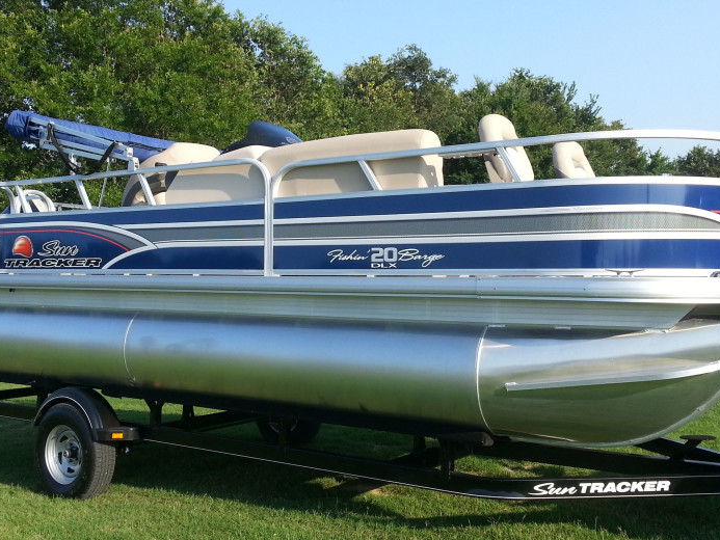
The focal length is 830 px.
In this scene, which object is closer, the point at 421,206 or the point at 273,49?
the point at 421,206

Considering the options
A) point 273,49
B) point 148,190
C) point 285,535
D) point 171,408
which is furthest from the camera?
point 273,49

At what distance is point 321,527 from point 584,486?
1.76m

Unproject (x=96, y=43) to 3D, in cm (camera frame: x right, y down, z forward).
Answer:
(-687, -591, 2171)

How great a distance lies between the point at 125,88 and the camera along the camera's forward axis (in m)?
21.1

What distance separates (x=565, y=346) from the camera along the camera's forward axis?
427 centimetres

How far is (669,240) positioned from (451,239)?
1175 mm

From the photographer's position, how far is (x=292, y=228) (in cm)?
541

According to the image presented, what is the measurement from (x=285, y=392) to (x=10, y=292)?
3.00 meters

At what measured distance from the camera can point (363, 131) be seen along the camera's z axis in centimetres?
3319

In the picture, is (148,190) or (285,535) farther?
(148,190)

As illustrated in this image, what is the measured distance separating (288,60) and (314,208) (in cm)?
3042

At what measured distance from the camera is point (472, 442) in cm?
475

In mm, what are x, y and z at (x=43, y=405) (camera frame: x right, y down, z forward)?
(-2462, 1053, 6476)

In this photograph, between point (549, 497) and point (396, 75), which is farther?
point (396, 75)

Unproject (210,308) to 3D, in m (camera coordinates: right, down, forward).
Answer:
(-1.01, 0.26, 5.60)

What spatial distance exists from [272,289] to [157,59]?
60.6ft

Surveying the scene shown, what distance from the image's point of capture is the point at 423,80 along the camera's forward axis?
181 ft

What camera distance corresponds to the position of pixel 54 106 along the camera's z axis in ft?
63.4

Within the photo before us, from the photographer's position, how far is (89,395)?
6340 mm

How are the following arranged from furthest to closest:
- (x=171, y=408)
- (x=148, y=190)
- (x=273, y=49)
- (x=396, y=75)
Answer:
(x=396, y=75)
(x=273, y=49)
(x=171, y=408)
(x=148, y=190)

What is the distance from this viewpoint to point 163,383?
5.75 metres

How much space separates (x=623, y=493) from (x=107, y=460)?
3693mm
